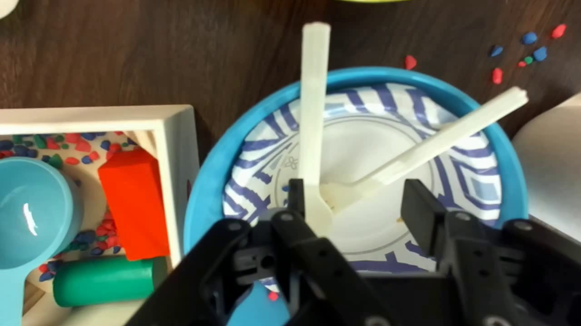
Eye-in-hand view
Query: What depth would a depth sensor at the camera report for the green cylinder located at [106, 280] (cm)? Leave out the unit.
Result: 20.6
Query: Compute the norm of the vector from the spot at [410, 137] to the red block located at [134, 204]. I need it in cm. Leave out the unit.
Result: 15.8
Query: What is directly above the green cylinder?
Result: A red block
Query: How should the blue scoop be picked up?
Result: Grip it by its handle and lift it gently so it doesn't scatter the colored pebbles.
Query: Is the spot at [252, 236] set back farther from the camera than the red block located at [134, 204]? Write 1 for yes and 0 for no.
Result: 0
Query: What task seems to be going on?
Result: The gripper seems to be picking up or placing white utensils on a patterned plate.
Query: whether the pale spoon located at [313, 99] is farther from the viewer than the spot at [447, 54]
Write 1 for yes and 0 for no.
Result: 0
